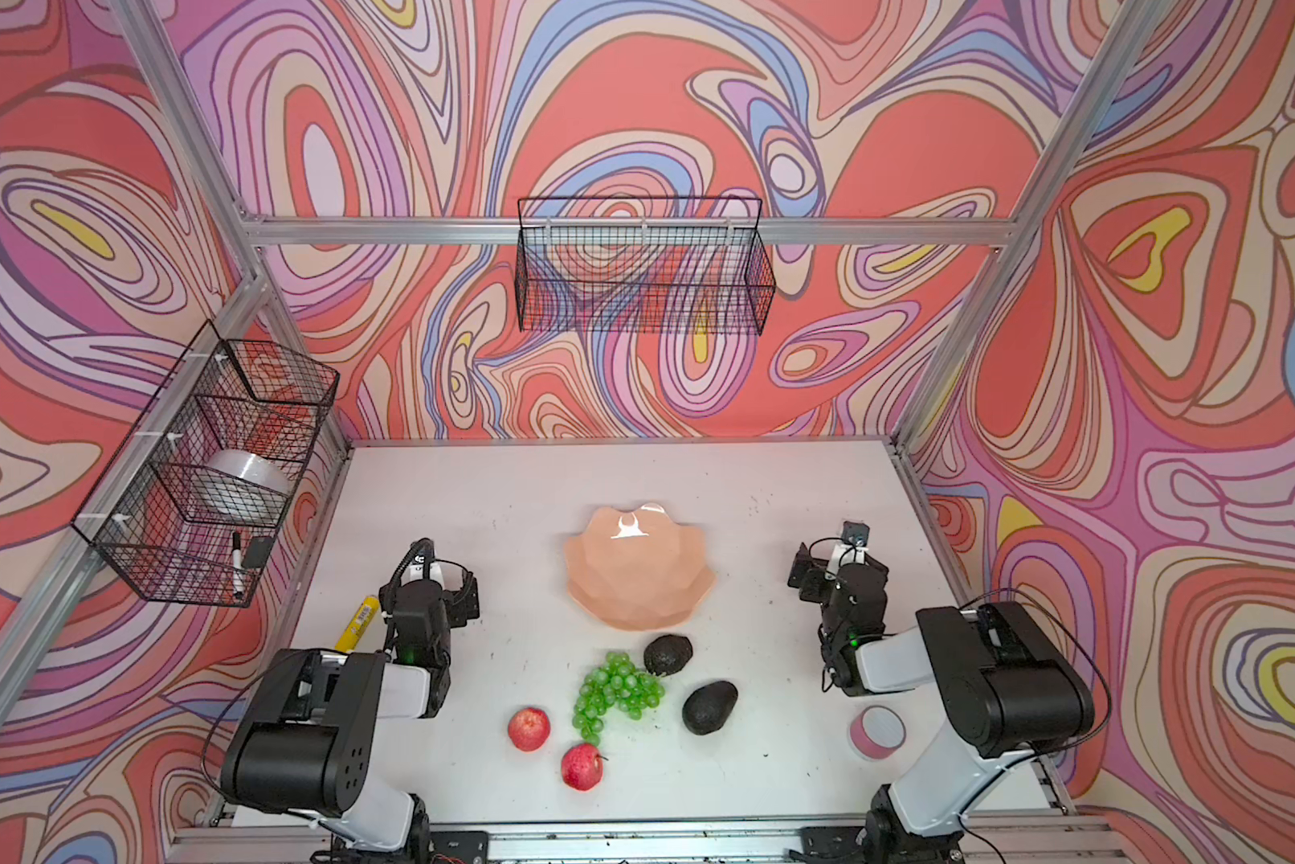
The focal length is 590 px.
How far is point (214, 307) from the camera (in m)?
0.869
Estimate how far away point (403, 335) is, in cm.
108.0
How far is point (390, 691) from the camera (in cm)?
59.4
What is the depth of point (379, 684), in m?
0.514
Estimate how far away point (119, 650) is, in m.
0.692
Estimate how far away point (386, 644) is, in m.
0.750
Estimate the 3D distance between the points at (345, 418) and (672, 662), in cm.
82.9
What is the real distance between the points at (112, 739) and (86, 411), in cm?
37.3
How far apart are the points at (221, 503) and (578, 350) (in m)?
0.649
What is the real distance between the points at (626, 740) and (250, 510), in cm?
59.7
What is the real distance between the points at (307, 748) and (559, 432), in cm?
89.3
